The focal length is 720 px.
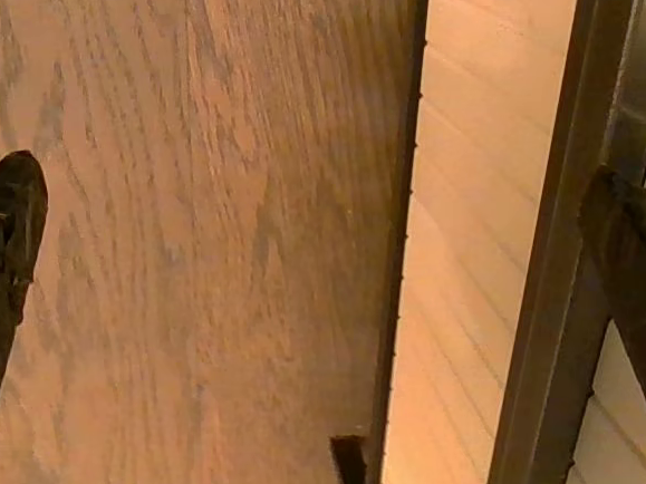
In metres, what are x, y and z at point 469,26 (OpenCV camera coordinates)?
(0.048, -0.073, 0.244)

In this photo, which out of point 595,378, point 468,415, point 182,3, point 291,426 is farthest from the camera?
point 291,426

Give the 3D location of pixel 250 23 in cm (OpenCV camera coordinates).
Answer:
(-4.1, -11.9, 38.3)

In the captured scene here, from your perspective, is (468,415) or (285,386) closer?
(468,415)

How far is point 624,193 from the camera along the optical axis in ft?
0.438

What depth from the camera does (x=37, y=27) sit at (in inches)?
14.11

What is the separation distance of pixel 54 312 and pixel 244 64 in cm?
19.6

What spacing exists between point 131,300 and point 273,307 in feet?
0.305

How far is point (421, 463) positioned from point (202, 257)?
0.189 meters

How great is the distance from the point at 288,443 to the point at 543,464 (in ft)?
1.203

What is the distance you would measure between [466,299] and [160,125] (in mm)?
216

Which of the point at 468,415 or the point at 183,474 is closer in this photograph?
the point at 468,415

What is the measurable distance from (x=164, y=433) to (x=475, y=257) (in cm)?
32.6

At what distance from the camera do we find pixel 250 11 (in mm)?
380

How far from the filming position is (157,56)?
379 mm

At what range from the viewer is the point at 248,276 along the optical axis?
455 millimetres

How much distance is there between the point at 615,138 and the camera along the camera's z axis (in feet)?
0.481

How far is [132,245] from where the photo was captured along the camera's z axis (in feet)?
1.403

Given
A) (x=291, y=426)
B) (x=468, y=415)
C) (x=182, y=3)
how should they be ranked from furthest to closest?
(x=291, y=426) → (x=182, y=3) → (x=468, y=415)

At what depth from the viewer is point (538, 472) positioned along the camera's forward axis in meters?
0.183

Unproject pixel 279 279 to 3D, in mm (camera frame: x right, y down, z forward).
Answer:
(-30, 23, 461)

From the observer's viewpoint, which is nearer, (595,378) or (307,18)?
(595,378)

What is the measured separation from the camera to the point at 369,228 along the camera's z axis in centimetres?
45.9
